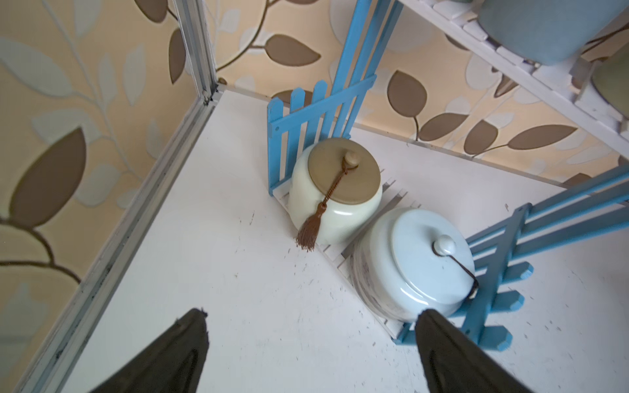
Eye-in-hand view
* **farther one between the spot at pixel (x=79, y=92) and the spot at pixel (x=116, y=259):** the spot at pixel (x=116, y=259)
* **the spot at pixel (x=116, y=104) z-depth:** 288 millimetres
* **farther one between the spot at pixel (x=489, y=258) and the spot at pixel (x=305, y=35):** the spot at pixel (x=305, y=35)
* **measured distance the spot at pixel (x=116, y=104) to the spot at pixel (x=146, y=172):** 122 millimetres
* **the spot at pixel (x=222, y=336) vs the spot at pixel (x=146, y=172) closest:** the spot at pixel (x=222, y=336)
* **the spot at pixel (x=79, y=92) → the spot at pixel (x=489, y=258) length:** 498 millimetres
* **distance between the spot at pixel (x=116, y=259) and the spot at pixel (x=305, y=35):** 461 millimetres
